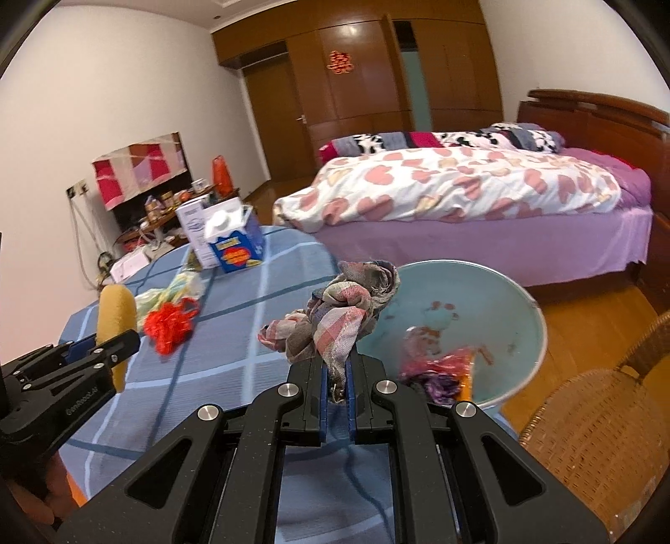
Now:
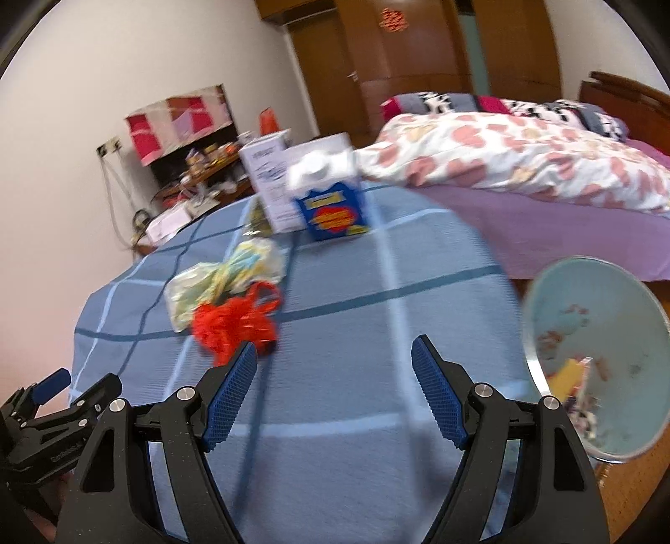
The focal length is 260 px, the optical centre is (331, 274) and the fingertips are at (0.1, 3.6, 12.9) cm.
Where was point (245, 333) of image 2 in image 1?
[171, 323]
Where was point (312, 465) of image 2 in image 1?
[199, 392]
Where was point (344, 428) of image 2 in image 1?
[218, 371]
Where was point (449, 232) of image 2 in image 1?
[308, 257]
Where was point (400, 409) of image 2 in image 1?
[246, 358]
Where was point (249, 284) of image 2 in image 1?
[180, 300]
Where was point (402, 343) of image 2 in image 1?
[256, 326]
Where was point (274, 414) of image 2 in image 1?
[185, 370]
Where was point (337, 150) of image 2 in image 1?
[234, 209]
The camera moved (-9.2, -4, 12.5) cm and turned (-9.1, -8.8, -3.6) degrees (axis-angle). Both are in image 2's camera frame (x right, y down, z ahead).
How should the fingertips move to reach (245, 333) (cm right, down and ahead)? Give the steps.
In image 1: (171, 323)
Lens distortion: too large to triangulate
Estimated depth ≈ 18.5 cm
Right of the camera ≈ -6.5 cm
Down from the camera ≈ 4.5 cm
From the fingertips = (right, down, depth) - fingertips = (-6.5, 4.5, 18.5) - (0.1, 3.6, 12.9) = (-6.6, 0.9, 5.6) cm
Between the fingers? no
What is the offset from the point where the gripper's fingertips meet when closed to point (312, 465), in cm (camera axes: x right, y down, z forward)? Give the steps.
In image 1: (199, 392)
Lens distortion: too large to triangulate
Estimated depth ≈ 12.3 cm
Right of the camera ≈ -1.1 cm
Down from the camera ≈ 11.4 cm
From the fingertips = (right, down, depth) - fingertips = (-1.1, 11.4, 12.3) - (0.1, 3.6, 12.9) = (-1.2, 7.8, -0.6) cm
Between the fingers? no
